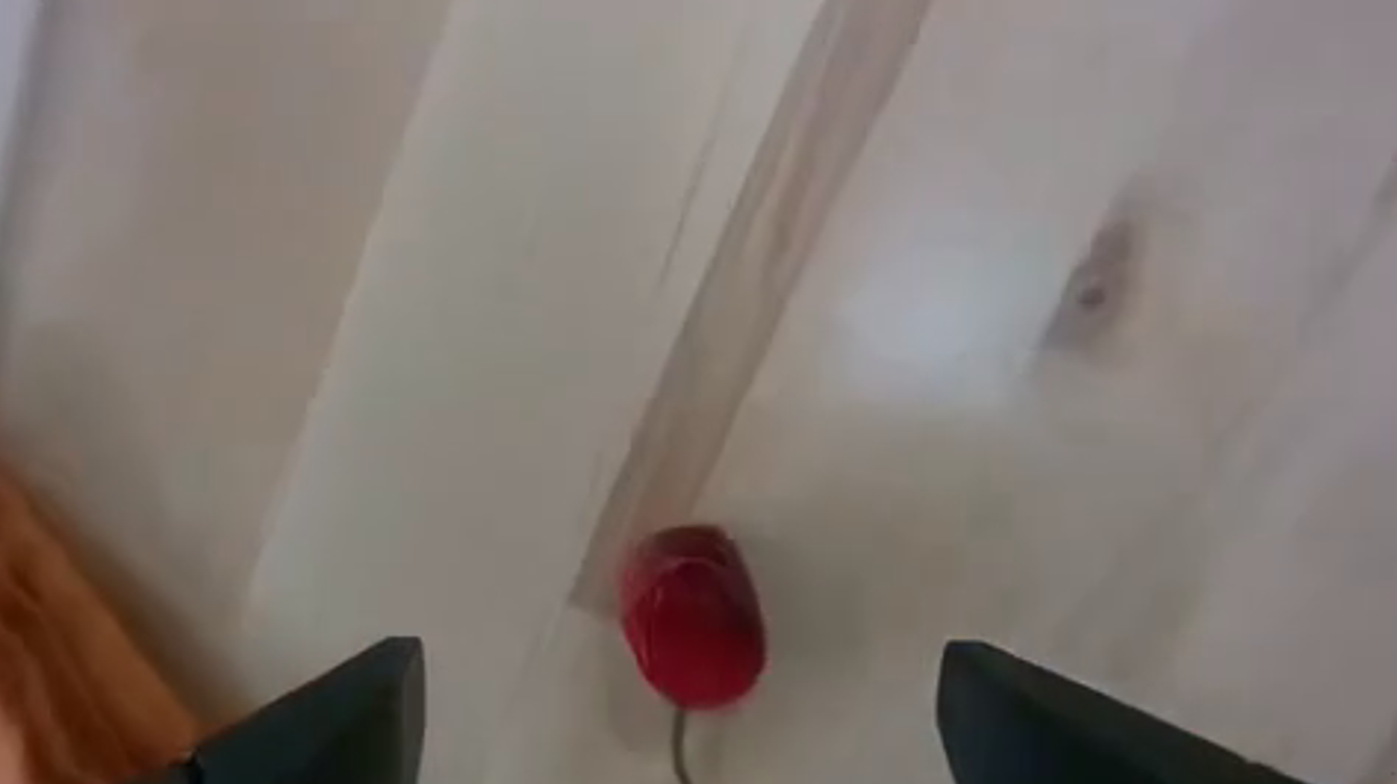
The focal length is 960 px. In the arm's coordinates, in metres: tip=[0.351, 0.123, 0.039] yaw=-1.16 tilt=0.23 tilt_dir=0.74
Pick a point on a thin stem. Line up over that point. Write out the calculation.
Thin stem: pixel (685, 767)
Spot straight below the gripper: (685, 653)
Offset right in the picture ≈ 0.001 m
Offset up in the picture ≈ -0.023 m
Picture right, in the arm's axes = (cos(yaw), sin(yaw)) = (cos(-1.16), sin(-1.16)) = (0.399, -0.917)
Picture up, in the arm's axes = (-sin(yaw), cos(yaw)) = (0.917, 0.399)
Move = offset right * picture right + offset up * picture up = 0.001 * (0.399, -0.917) + (-0.023) * (0.917, 0.399) = (-0.021, -0.010) m
Goal = tip + move = (0.351, 0.123) + (-0.021, -0.010) = (0.330, 0.113) m
Length of the move = sqrt((-0.021)^2 + (-0.010)^2) = 0.023 m
Lined up already (within 0.02 m)? 0.023 >= 0.02, so no
